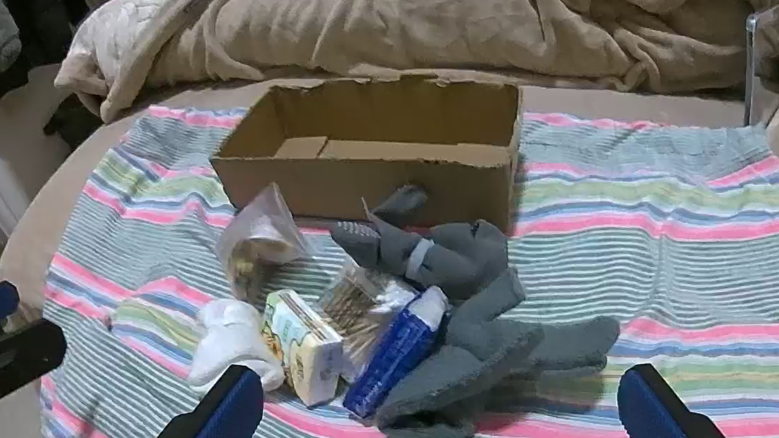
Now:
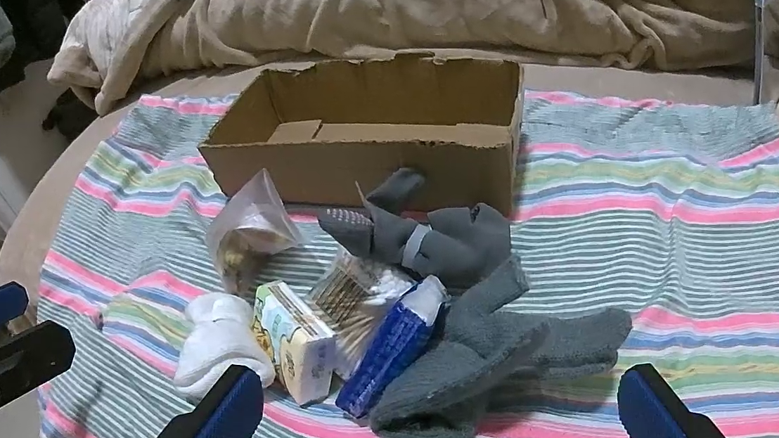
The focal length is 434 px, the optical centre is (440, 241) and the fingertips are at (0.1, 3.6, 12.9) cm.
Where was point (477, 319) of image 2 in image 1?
[476, 326]
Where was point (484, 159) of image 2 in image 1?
[484, 178]
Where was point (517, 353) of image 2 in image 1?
[514, 353]
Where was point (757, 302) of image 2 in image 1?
[743, 314]
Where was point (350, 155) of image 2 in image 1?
[357, 171]
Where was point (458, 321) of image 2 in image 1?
[459, 328]
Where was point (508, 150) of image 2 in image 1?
[507, 169]
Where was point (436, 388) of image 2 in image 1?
[439, 386]
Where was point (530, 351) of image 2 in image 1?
[526, 353]
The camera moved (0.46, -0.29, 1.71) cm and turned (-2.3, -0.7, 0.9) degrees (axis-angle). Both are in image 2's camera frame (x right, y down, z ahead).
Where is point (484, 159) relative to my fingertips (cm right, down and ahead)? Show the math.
Same point in image 1: (484, 178)
Lens distortion: small
Without the rotation = (484, 178) rotated by (2.3, 0.7, -0.9) degrees = (489, 159)
Disparity in x = 489 - 484 = 5 px, too small to triangulate
Depth: about 26.8 cm
Right of the camera = (x - centre x) * depth / focal length = (484 - 440) * 26.8 / 434 = 2.7 cm
Down from the camera = (y - centre y) * depth / focal length = (159 - 241) * 26.8 / 434 = -5.1 cm
From the fingertips = (right, down, depth) - fingertips = (2.7, -5.1, 26.8) - (0.1, 3.6, 12.9) = (2.6, -8.7, 13.9) cm
Between the fingers? no
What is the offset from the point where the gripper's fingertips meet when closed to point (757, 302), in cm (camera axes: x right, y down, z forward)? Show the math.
Same point in image 1: (743, 314)
Lens distortion: too large to triangulate
Depth: about 24.5 cm
Right of the camera: about 22.5 cm
Down from the camera: about 4.3 cm
From the fingertips = (right, down, depth) - fingertips = (22.5, 4.3, 24.5) - (0.1, 3.6, 12.9) = (22.4, 0.7, 11.6) cm
Between the fingers? no
